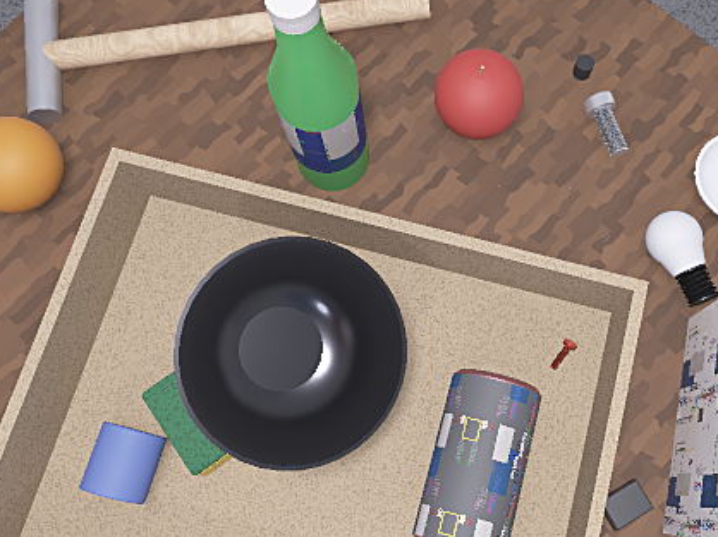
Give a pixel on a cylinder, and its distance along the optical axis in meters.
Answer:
(122, 464), 0.586 meters

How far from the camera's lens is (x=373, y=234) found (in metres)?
0.612

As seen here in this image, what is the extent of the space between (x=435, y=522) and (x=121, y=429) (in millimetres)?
227

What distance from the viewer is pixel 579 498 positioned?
1.880 ft

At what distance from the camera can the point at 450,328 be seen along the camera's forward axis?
638mm

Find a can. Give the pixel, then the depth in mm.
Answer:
[478,465], 546 mm

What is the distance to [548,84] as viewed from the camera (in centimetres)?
69.1

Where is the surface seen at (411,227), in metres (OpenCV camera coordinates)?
(0.038, -0.030, 0.587)

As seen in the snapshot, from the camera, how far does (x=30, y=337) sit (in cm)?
66.5

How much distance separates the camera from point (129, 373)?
649 millimetres

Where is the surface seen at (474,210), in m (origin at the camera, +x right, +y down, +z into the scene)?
(0.095, -0.048, 0.666)

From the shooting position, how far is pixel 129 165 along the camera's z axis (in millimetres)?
622

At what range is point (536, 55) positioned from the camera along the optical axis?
699 mm
